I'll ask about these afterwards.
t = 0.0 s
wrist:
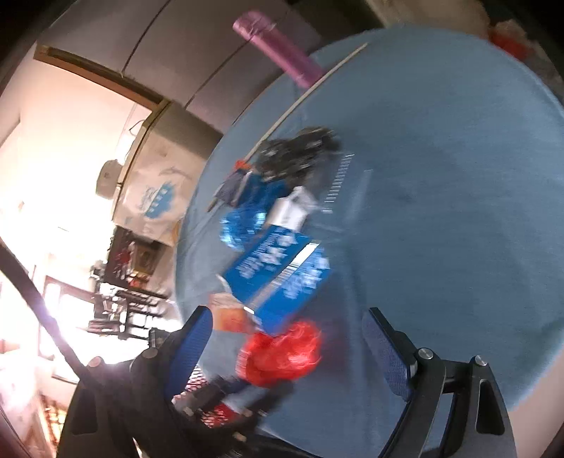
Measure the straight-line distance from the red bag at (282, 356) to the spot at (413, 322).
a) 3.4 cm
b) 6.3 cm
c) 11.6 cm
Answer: c) 11.6 cm
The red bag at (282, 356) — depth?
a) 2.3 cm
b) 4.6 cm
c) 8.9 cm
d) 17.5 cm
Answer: d) 17.5 cm
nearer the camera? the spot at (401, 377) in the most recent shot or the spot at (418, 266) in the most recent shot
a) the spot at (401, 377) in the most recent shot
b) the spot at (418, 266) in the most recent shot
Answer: a) the spot at (401, 377) in the most recent shot
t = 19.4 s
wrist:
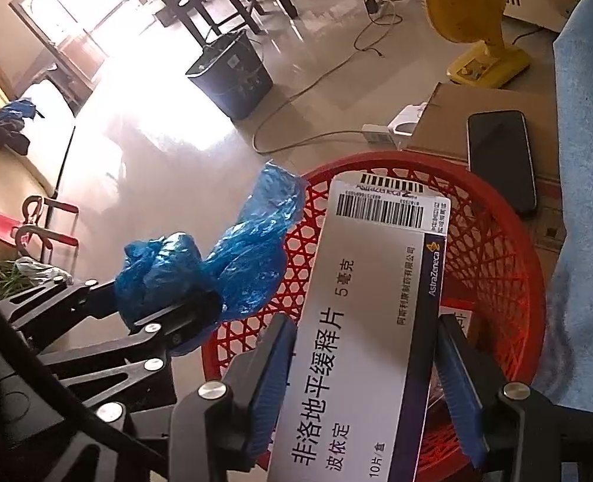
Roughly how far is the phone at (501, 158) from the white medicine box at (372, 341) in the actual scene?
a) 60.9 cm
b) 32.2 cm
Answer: b) 32.2 cm
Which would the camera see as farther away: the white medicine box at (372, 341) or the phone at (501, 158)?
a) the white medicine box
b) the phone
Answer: b) the phone
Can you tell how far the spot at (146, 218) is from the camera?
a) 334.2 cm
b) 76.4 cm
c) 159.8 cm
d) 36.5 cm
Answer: c) 159.8 cm
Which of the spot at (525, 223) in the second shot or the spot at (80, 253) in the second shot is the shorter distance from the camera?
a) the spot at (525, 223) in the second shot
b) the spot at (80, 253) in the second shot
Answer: a) the spot at (525, 223) in the second shot
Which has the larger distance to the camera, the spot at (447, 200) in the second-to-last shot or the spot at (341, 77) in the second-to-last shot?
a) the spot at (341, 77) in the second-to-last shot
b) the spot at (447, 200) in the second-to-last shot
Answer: a) the spot at (341, 77) in the second-to-last shot
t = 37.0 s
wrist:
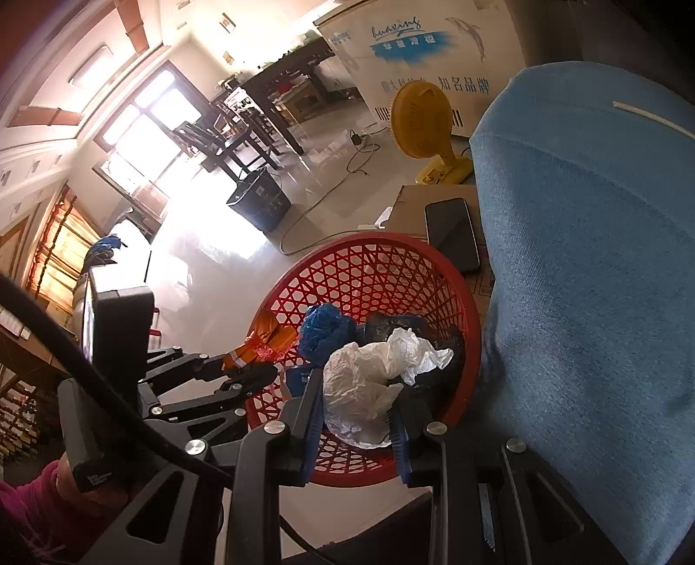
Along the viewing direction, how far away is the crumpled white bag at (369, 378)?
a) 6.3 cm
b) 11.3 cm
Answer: b) 11.3 cm
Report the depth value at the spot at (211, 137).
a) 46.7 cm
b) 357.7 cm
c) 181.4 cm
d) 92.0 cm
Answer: c) 181.4 cm
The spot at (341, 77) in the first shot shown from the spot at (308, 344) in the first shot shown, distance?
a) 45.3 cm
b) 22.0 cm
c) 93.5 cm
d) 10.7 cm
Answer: a) 45.3 cm
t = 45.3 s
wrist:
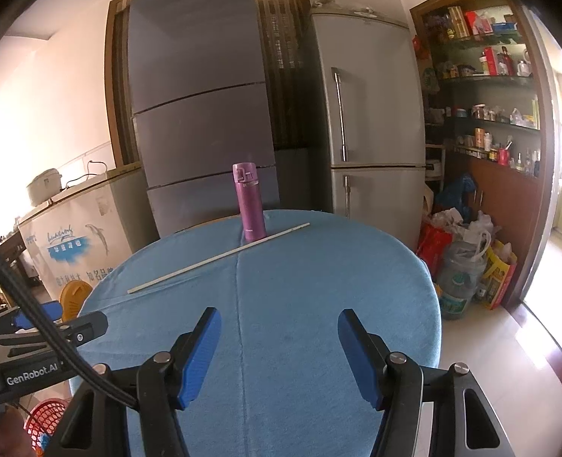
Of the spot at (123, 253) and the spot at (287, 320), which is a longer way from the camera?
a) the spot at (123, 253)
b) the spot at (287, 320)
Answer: a) the spot at (123, 253)
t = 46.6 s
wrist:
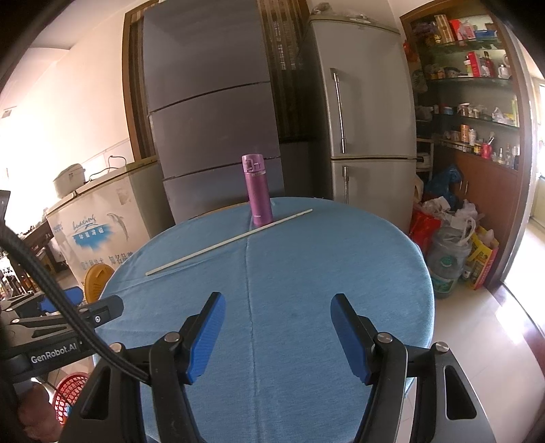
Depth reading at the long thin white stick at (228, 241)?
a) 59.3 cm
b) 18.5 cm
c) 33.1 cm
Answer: a) 59.3 cm
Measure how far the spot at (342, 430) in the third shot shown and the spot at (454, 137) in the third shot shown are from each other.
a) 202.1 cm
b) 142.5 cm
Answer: b) 142.5 cm
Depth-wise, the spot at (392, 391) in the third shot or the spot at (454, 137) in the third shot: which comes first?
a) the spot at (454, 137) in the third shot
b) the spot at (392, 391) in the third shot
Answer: b) the spot at (392, 391) in the third shot
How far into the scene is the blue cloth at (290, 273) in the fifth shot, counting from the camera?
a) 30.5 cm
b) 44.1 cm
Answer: b) 44.1 cm
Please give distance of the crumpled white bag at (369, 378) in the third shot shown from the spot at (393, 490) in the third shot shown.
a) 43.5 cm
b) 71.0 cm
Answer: b) 71.0 cm
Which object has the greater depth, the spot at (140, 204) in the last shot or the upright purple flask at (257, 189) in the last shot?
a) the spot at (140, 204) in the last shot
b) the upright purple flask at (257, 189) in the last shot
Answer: a) the spot at (140, 204) in the last shot
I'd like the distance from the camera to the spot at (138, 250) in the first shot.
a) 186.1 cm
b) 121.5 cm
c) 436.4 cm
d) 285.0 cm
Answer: d) 285.0 cm
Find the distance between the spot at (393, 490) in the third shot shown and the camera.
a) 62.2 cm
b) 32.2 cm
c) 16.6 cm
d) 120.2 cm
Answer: a) 62.2 cm
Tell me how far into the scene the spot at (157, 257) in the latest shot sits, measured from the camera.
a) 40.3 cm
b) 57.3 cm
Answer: b) 57.3 cm
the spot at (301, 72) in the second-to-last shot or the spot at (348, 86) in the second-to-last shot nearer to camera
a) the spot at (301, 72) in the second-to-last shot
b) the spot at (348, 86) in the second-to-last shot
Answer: b) the spot at (348, 86) in the second-to-last shot
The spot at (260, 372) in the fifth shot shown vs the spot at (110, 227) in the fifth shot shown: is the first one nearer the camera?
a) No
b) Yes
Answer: b) Yes
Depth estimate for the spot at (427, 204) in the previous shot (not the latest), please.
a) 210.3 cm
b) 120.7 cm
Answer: b) 120.7 cm
